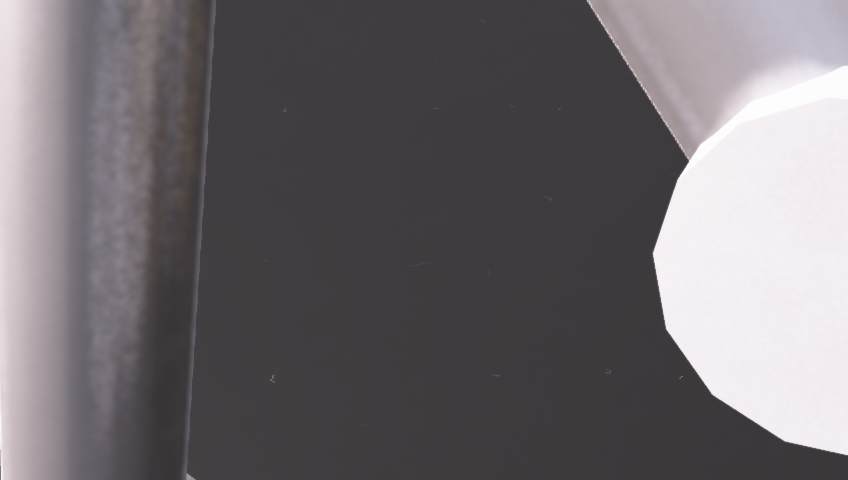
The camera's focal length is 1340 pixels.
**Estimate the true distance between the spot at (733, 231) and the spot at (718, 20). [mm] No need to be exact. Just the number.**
31

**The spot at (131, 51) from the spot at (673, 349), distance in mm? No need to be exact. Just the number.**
480

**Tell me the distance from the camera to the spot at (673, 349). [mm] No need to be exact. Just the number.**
685

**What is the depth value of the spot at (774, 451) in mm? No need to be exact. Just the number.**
607

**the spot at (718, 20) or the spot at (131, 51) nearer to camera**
spot at (718, 20)

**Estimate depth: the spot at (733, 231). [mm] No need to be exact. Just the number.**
195

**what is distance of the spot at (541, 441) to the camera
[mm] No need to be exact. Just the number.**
615

